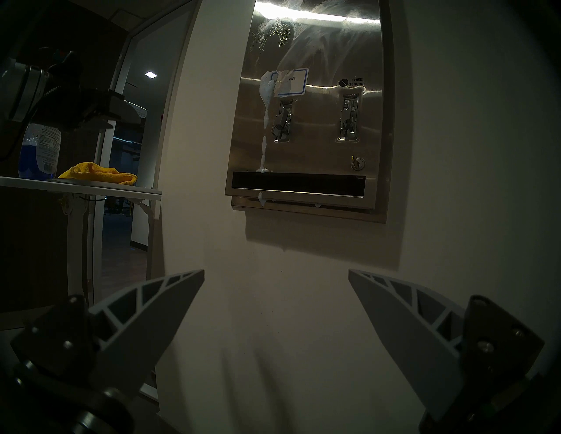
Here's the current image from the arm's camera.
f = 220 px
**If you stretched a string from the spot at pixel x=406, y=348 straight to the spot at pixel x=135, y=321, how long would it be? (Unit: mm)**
Just about 91 millimetres.

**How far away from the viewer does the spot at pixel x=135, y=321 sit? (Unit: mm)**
It's roughly 60 millimetres from the lens.

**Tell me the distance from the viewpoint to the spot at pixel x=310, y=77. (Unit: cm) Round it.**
About 38 centimetres.

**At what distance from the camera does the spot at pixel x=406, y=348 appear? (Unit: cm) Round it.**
It's 7 centimetres away.

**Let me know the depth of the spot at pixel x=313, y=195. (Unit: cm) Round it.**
It's 38 centimetres away.

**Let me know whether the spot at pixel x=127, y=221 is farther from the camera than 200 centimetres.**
Yep

